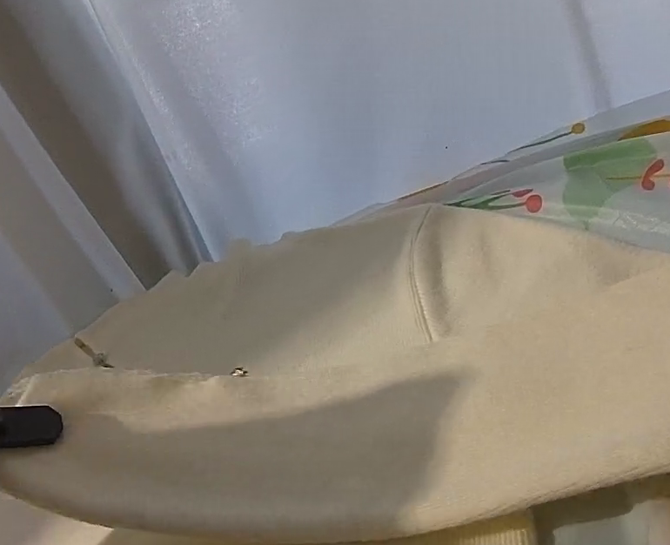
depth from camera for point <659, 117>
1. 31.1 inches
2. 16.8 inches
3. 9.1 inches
2
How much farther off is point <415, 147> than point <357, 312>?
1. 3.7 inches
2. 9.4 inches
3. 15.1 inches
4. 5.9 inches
4
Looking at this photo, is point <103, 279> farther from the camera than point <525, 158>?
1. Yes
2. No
1
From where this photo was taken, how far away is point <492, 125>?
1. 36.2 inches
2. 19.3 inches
2
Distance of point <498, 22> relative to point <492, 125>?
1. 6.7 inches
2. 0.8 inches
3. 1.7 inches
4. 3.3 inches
4
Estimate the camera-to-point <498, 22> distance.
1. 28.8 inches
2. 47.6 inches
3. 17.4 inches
3
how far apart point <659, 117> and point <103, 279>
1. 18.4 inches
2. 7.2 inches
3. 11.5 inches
1
